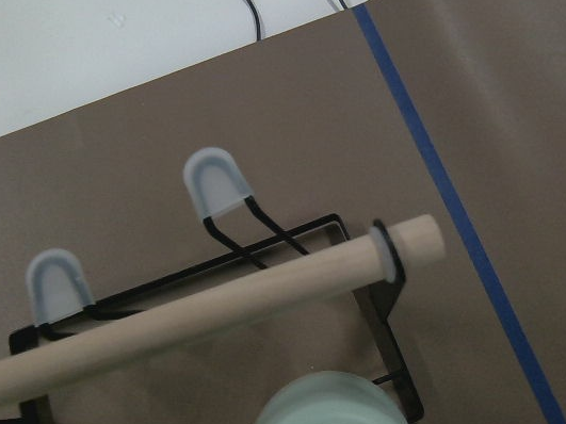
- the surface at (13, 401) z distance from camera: 147 mm
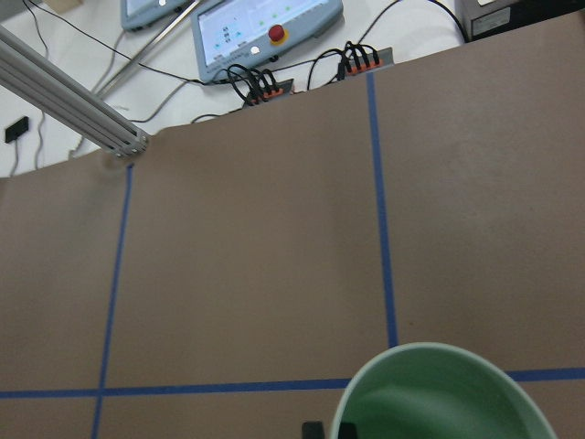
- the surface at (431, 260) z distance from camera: 464 mm
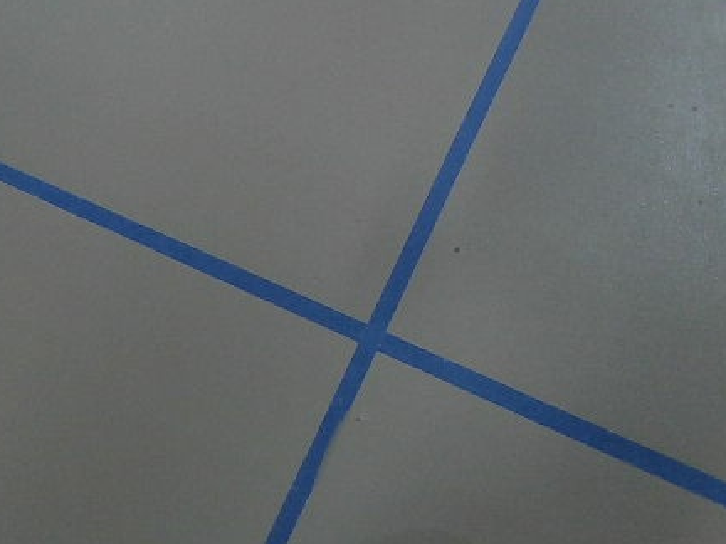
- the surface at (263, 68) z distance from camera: 432 mm
